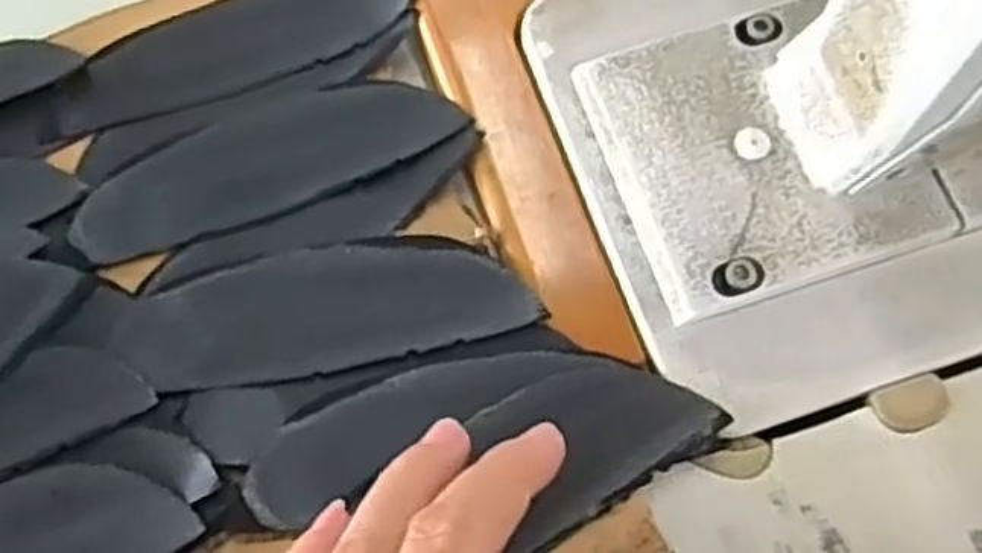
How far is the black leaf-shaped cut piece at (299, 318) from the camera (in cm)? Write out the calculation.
Opposite edges: (123, 356), (518, 277)
Real span ≈ 13.4 cm
Span in pixels = sqrt((518 - 123)^2 + (356 - 277)^2) = 403 px
Focal length ≈ 1010 px
Distance from the camera = focal length * real span / span in pixels = 1010 * 13.4 / 403 = 33.6 cm
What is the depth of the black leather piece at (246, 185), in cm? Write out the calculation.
Opposite edges: (69, 236), (459, 108)
Real span ≈ 14.8 cm
Span in pixels = sqrt((459 - 69)^2 + (236 - 108)^2) = 410 px
Distance from the camera = focal length * real span / span in pixels = 1010 * 14.8 / 410 = 36.5 cm
